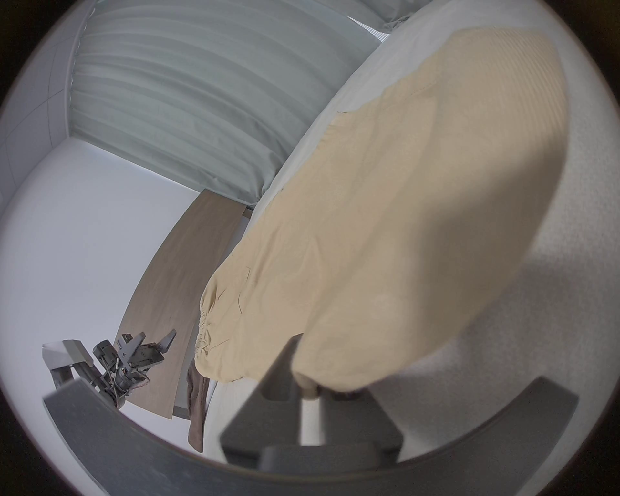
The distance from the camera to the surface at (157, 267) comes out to 765 mm.
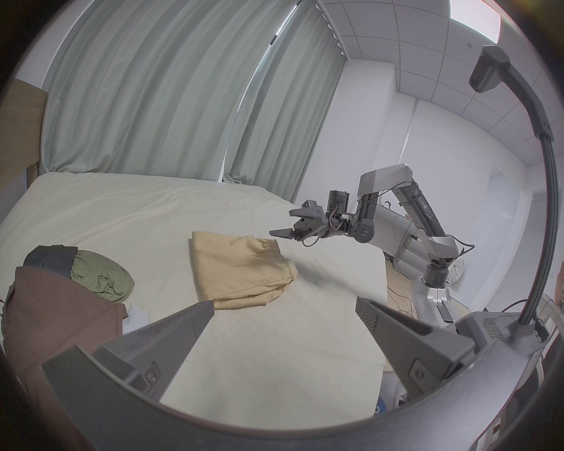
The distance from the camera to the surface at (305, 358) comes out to 219 mm.
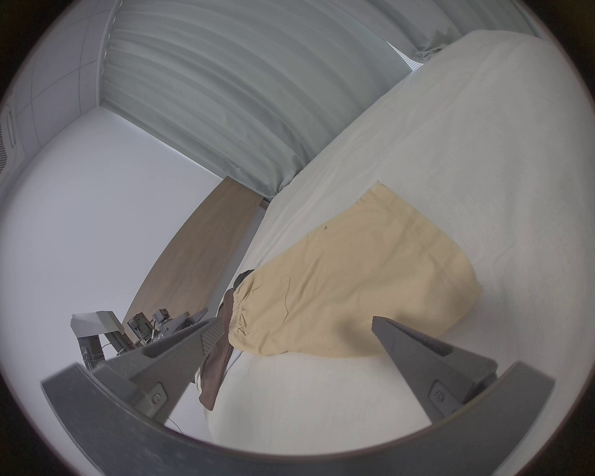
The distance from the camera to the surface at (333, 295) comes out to 216 mm.
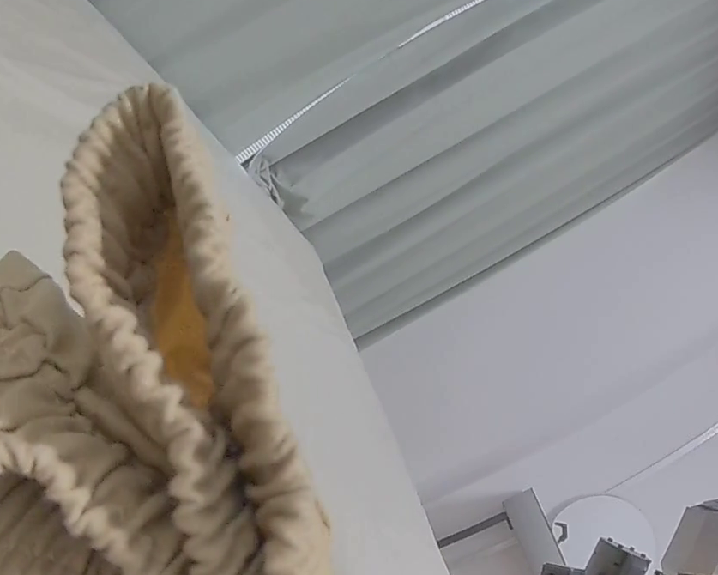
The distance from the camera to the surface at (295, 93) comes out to 1261 mm.
